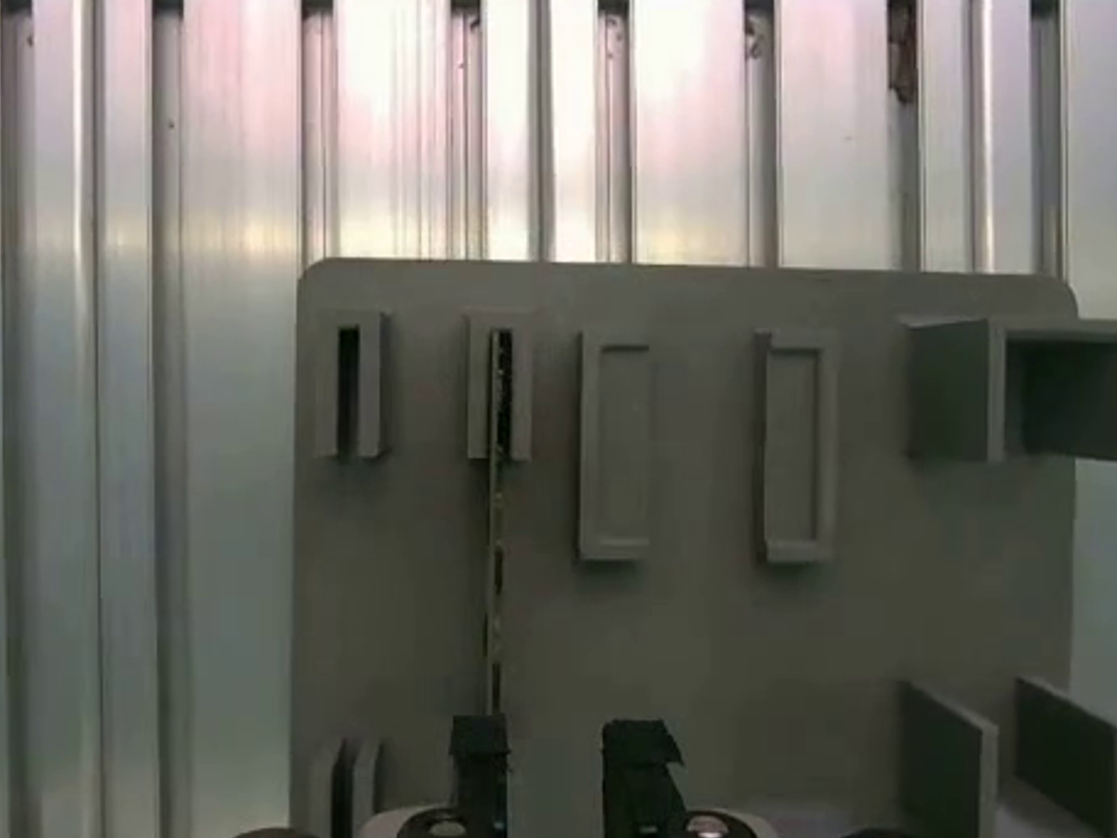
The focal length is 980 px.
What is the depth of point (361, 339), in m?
0.229
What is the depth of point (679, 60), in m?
0.260
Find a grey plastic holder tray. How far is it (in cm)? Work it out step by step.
Position in the image: (789, 508)
Opposite edges: (297, 600), (1069, 614)
Size in the image = sqrt((1069 - 297)**2 + (614 - 600)**2) = 772 px
True size ~ 20.4 cm
Distance = focal length * true size / size in the image = 980 * 20.4 / 772 = 25.9 cm
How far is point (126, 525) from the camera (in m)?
0.256
